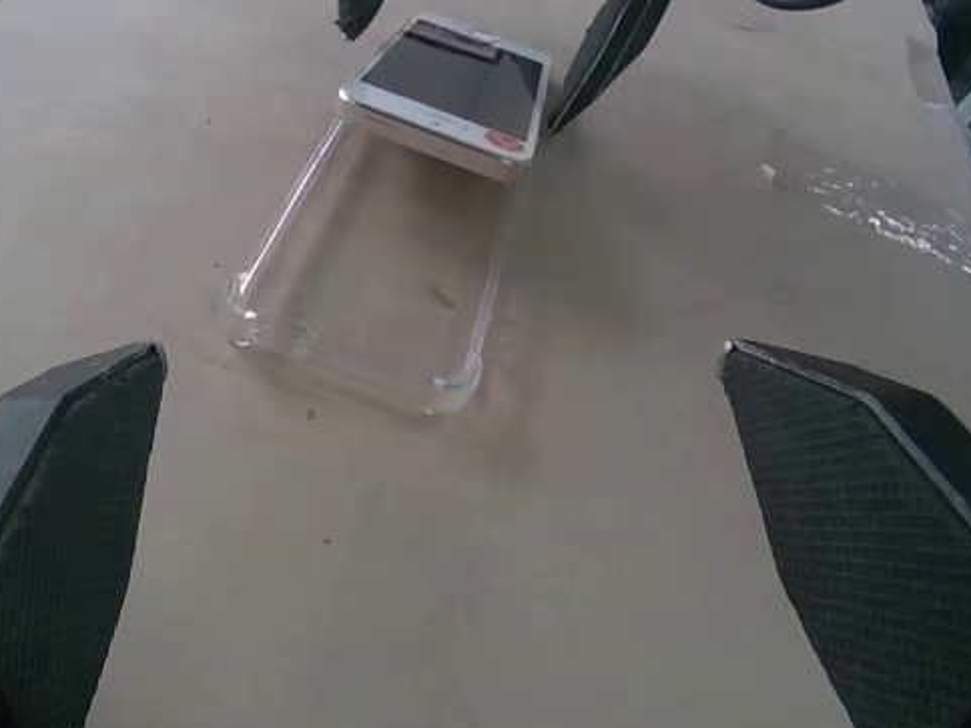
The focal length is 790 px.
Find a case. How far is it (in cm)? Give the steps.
Position in the image: (372, 273)
Edges: (272, 228), (491, 311)
Span in pixels = sqrt((491 - 272)^2 + (311 - 228)^2) = 234 px
Real span: about 5.9 cm
Distance from the camera = focal length * real span / span in pixels = 790 * 5.9 / 234 = 19.9 cm
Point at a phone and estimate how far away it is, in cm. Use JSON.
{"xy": [448, 85], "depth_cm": 22.9}
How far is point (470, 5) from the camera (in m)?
0.317
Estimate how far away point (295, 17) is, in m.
0.274
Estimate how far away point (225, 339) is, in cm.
17.2
